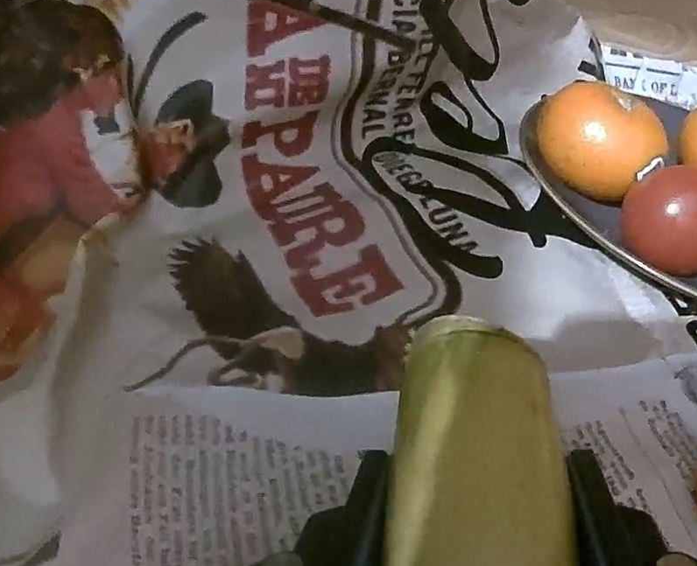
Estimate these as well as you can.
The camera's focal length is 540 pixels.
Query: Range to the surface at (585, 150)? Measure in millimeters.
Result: 209 millimeters, roughly.
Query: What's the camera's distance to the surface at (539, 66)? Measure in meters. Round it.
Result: About 0.30 meters.
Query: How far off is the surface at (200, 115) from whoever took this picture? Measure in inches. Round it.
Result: I'd estimate 9 inches.
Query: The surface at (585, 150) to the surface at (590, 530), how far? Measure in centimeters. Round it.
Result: 18 centimeters or so.
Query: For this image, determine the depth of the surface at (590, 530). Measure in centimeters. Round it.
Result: I'd estimate 8 centimeters.
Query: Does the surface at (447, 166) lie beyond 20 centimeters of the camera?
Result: Yes.
